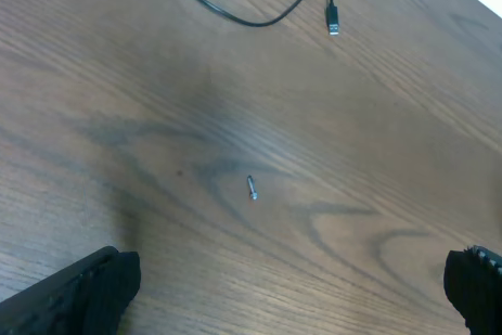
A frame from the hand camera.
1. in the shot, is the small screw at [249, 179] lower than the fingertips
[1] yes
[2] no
2
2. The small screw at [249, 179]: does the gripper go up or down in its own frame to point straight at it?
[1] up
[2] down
2
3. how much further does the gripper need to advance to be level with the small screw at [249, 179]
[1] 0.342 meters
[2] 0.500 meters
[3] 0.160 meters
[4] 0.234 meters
4
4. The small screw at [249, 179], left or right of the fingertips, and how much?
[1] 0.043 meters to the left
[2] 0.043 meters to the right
1
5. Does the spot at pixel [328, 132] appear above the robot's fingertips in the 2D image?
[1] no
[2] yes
2
